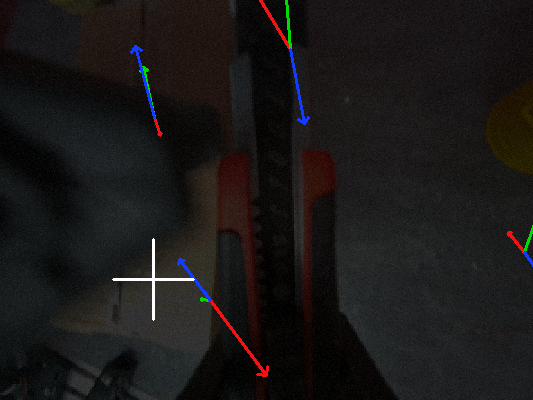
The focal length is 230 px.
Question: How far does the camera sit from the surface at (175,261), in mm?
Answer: 159

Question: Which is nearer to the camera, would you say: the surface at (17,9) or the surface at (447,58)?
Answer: surface at (447,58)

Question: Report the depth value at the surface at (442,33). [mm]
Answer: 270

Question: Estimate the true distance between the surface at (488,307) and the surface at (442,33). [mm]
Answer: 303

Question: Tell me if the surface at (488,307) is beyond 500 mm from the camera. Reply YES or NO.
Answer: NO

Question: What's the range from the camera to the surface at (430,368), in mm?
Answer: 249

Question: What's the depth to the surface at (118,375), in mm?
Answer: 323

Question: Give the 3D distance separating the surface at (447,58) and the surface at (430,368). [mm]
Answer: 339

